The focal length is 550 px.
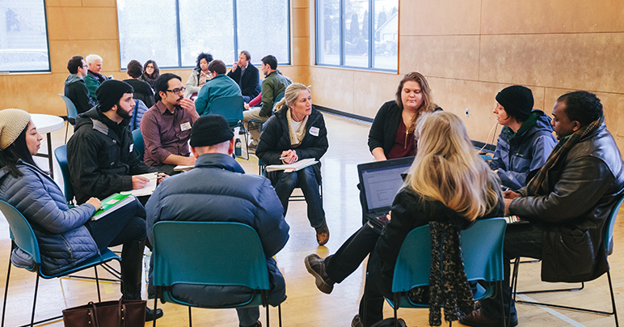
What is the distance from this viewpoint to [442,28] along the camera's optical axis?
8428mm

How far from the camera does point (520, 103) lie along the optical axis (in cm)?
335

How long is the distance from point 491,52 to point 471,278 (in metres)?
5.77

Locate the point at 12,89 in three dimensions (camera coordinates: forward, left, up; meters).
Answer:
(10.67, 5.86, 1.45)

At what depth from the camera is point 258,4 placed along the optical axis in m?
12.6

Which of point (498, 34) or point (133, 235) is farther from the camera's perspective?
point (498, 34)

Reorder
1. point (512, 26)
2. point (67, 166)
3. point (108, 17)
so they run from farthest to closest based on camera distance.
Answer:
point (108, 17)
point (512, 26)
point (67, 166)

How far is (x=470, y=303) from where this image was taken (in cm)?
228

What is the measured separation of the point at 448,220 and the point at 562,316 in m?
1.42

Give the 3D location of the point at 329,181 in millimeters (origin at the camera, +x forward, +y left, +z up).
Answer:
(6278, -196, -207)

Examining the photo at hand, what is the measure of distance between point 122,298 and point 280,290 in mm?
865

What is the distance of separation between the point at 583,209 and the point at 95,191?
2.67 meters

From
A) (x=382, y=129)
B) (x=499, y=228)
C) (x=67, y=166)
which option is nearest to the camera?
(x=499, y=228)

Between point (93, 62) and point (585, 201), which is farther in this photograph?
point (93, 62)

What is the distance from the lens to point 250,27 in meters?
12.6

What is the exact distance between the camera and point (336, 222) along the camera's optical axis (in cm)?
487

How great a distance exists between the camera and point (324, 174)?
6633 millimetres

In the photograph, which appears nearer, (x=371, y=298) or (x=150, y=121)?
(x=371, y=298)

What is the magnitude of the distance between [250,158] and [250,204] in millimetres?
5404

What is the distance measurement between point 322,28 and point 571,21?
22.8 ft

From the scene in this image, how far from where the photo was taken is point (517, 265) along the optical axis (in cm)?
287

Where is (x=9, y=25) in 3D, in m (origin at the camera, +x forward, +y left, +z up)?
(10.63, 5.90, 2.68)

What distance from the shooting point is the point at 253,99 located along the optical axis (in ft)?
28.4
